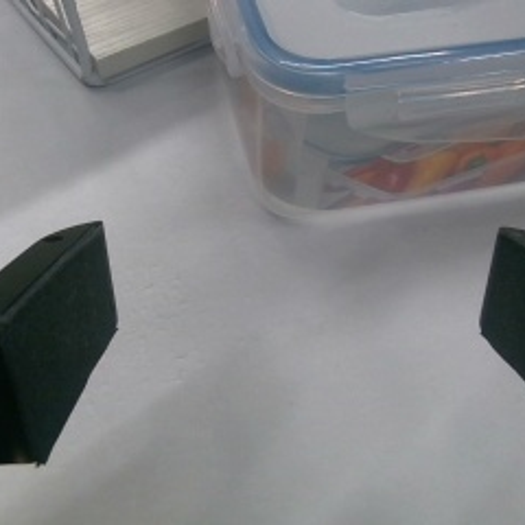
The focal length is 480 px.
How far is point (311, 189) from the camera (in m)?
0.156
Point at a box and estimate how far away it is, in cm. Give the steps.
Position in the image: (110, 38)
Endpoints: (49, 43), (202, 43)
Size in pixels = 202 − 49 = 153 px
Physical size ≈ 6.8 cm
Depth = focal length × physical size ÷ size in pixels = 480 × 6.8 ÷ 153 = 21.3 cm
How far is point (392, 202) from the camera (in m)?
0.178
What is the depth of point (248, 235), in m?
0.167
